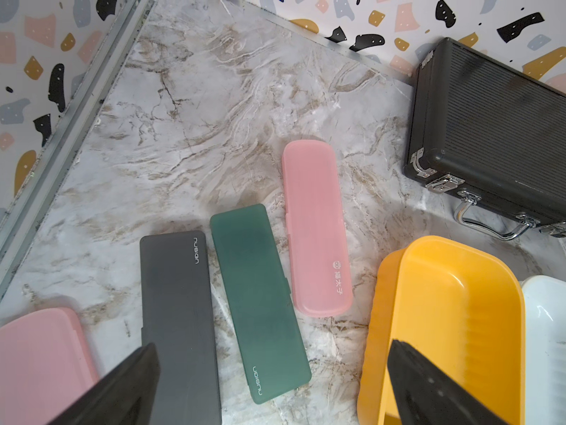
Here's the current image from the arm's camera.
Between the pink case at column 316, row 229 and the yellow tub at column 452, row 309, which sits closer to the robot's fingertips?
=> the pink case
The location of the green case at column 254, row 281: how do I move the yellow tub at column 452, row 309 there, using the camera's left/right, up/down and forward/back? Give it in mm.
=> left by 273 mm, then up by 51 mm, then back by 61 mm
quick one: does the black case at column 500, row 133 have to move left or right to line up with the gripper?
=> left
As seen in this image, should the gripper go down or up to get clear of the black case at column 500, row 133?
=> down
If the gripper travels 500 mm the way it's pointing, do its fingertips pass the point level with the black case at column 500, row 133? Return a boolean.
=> true
